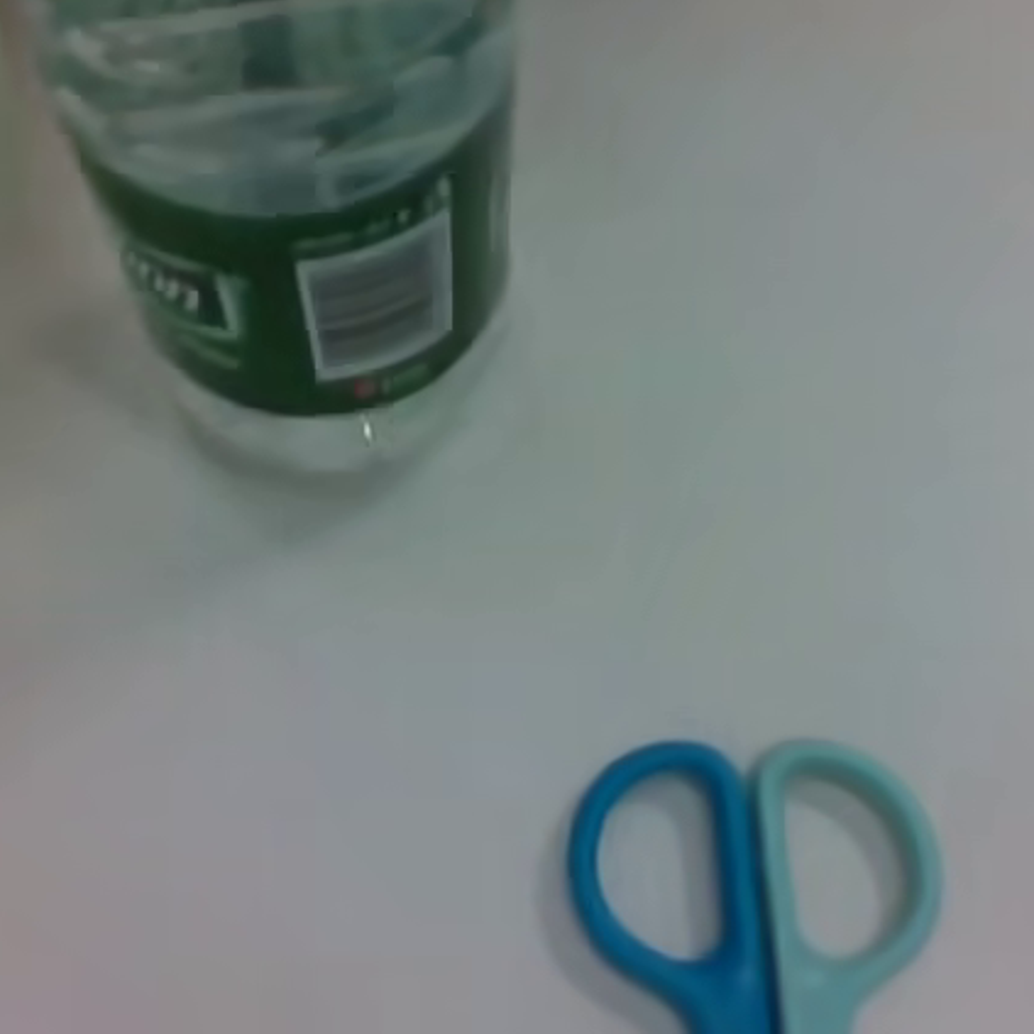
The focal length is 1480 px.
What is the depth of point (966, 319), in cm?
25.9
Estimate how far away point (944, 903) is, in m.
0.219
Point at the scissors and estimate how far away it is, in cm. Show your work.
Position in the image: (761, 983)
Edges: (570, 887), (939, 887)
Size in pixels = 939 − 570 = 369 px
Real size ≈ 5.3 cm
Distance from the camera = focal length × real size ÷ size in pixels = 1480 × 5.3 ÷ 369 = 21.3 cm
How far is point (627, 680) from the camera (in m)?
0.233
